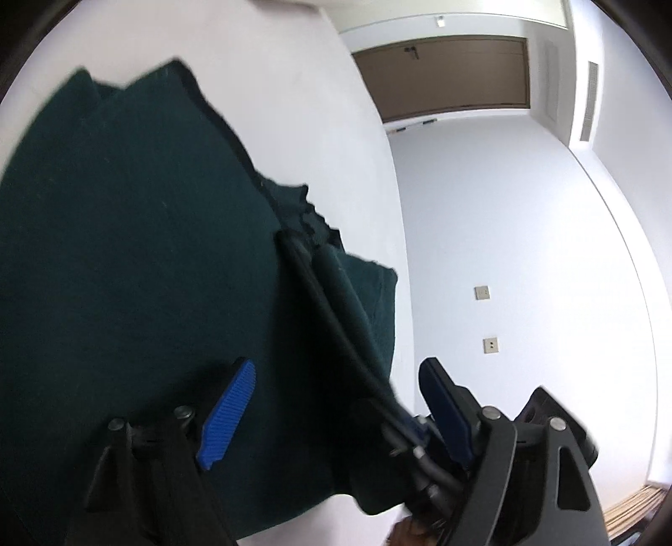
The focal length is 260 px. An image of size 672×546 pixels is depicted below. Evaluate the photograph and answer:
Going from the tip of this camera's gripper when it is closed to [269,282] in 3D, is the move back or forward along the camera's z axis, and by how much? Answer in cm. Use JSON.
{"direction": "forward", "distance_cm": 4.1}

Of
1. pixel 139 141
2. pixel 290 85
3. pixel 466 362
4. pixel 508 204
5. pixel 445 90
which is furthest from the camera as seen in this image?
pixel 445 90

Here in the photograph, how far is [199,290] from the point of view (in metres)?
0.120

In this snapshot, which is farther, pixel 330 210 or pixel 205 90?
pixel 330 210

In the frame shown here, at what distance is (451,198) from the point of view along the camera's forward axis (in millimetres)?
1859

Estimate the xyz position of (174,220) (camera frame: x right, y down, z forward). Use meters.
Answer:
(-0.079, -0.035, 0.106)

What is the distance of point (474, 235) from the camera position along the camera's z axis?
1.660 meters

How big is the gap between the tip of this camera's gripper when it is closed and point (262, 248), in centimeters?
9.1

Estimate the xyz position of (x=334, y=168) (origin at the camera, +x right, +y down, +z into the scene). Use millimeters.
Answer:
(-3, -198, 384)

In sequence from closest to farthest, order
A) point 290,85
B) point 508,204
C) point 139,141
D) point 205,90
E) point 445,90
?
point 139,141, point 205,90, point 290,85, point 508,204, point 445,90

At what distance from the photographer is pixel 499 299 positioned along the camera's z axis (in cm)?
142.8

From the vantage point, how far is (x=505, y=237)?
5.078 ft

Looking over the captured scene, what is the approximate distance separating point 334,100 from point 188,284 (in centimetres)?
52.7

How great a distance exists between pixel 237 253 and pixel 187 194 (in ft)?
0.158

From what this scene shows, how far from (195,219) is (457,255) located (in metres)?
1.811

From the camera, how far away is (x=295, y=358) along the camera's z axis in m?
0.182

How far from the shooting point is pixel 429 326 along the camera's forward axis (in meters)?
1.576

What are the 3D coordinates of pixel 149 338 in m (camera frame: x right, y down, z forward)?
(-0.082, 0.020, 0.091)

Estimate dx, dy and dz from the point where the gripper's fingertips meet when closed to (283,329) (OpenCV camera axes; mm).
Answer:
(-36, -8, 46)

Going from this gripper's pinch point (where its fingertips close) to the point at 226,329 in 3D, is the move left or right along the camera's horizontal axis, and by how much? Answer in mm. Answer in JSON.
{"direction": "left", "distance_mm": 61}

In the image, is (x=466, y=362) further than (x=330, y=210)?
Yes

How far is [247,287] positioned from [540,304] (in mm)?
1767

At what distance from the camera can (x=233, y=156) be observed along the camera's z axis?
0.482 feet

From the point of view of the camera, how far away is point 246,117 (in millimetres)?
185

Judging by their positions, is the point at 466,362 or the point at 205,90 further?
the point at 466,362

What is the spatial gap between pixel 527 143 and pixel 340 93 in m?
2.438

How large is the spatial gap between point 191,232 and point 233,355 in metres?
0.071
